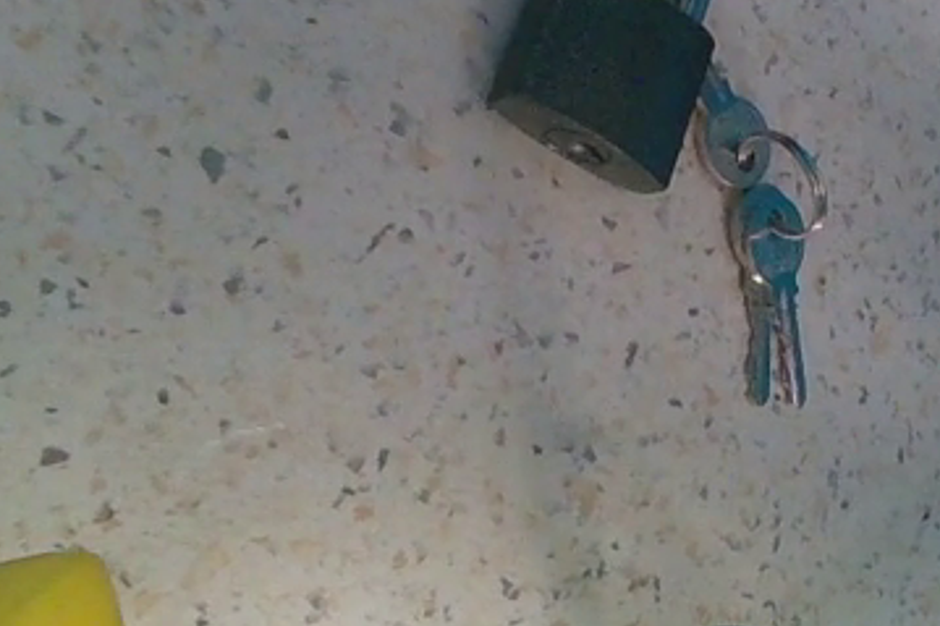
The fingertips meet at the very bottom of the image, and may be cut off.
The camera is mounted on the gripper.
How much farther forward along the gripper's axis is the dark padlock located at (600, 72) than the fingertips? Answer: 8.0 cm along the approach axis.
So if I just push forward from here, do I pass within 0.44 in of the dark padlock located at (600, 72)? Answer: nope
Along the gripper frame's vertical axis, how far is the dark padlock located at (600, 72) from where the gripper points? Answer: It's 2.6 cm up.
